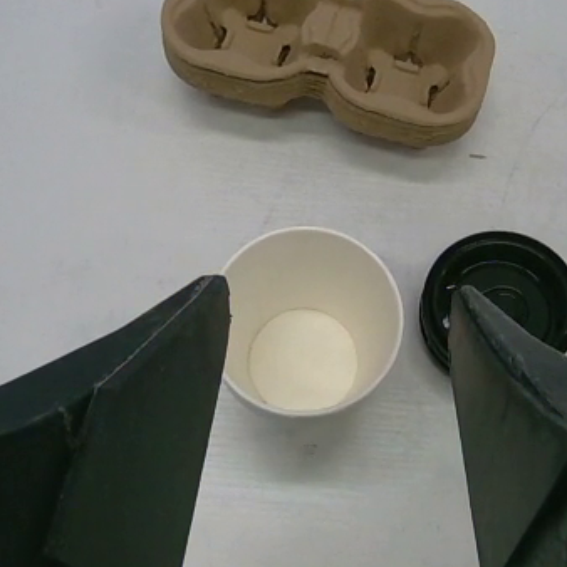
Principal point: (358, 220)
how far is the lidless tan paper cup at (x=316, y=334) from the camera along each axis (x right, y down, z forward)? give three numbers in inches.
(-0.9, 2.5, 14.7)
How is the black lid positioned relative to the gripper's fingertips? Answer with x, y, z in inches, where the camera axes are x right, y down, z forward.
(3.7, 0.4, 9.7)
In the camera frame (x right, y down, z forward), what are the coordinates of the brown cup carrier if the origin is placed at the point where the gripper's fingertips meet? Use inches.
(-2.6, -6.0, 12.5)
